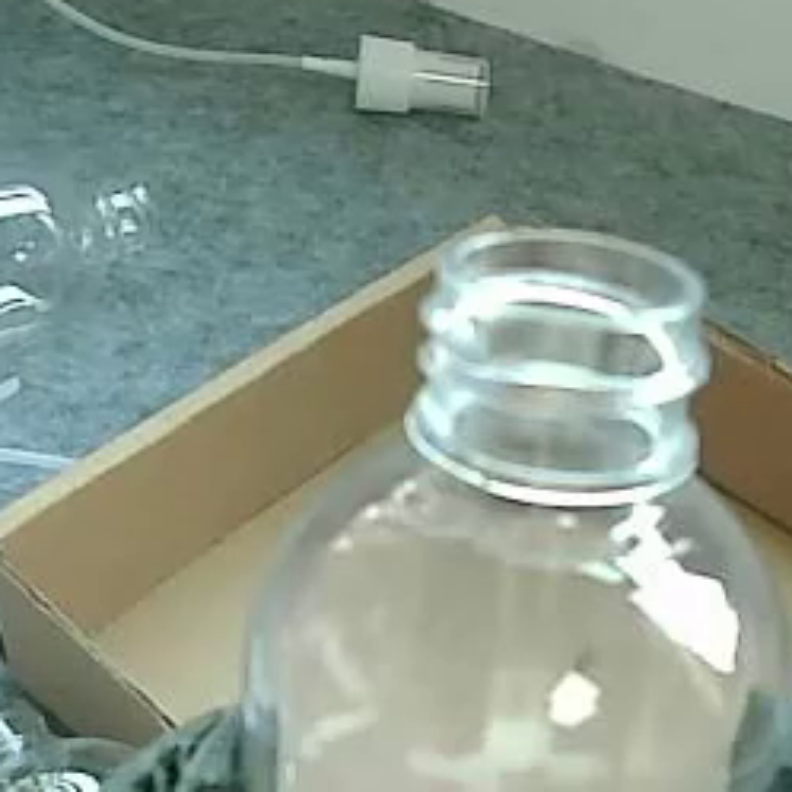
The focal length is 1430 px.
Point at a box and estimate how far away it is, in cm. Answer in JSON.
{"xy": [128, 564], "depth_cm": 29.2}
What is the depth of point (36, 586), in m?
0.271
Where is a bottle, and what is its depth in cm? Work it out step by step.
Position in the image: (516, 653)
Edges: (247, 723), (785, 739)
Apparent size = √((785 − 247)² + (739 − 723)²) = 538 px
True size ≈ 4.2 cm
Depth = focal length × true size / apparent size = 1430 × 4.2 / 538 = 11.2 cm
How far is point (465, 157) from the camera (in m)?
0.442
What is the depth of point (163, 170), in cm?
41.7
